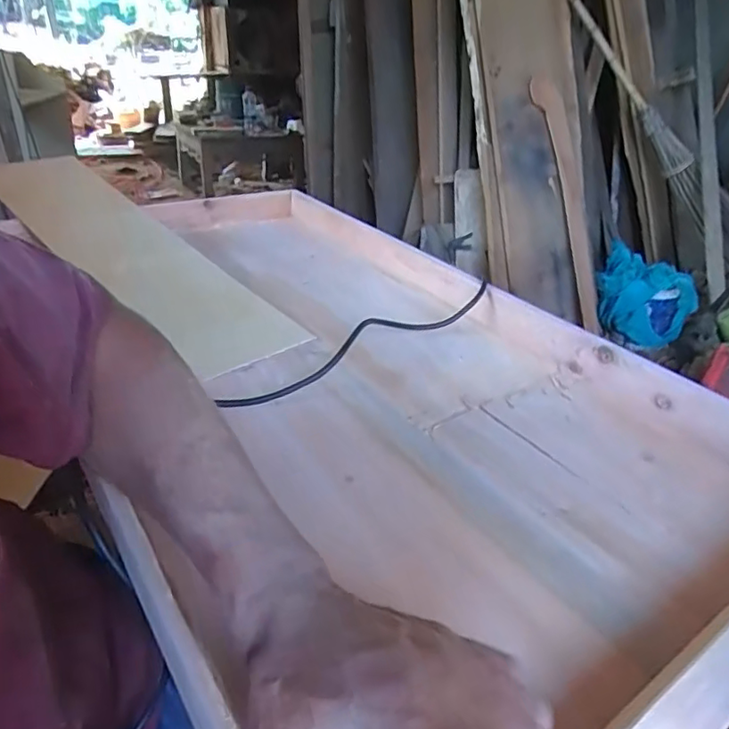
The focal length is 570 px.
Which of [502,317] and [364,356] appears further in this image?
[502,317]

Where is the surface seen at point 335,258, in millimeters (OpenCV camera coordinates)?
(-44, -161, 869)

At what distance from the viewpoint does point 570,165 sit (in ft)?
5.171

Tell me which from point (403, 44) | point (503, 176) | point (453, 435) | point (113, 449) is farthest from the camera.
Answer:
point (403, 44)

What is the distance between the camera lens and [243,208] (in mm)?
1020

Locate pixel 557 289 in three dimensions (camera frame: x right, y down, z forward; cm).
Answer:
(53.7, -21.0, 159.9)

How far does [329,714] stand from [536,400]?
0.410 metres

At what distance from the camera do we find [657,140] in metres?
2.059

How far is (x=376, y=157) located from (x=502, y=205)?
0.750 meters

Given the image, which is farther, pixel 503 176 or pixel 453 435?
pixel 503 176

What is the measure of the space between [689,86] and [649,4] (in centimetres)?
36.5

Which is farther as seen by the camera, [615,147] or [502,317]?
[615,147]

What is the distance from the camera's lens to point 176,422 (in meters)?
0.306

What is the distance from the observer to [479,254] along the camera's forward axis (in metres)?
1.630

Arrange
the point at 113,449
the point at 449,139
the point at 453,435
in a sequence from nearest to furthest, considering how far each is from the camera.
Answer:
the point at 113,449 < the point at 453,435 < the point at 449,139

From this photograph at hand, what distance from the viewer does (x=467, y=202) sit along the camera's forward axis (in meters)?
1.637

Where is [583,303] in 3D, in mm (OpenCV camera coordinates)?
(609, -170, 1598)

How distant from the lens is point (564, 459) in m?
0.485

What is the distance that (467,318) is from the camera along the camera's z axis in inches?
27.16

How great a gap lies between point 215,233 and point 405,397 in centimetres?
58.3

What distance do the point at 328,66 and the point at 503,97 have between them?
1184 mm

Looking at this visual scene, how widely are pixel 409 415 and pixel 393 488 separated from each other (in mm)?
93

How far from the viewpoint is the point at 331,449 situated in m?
0.476
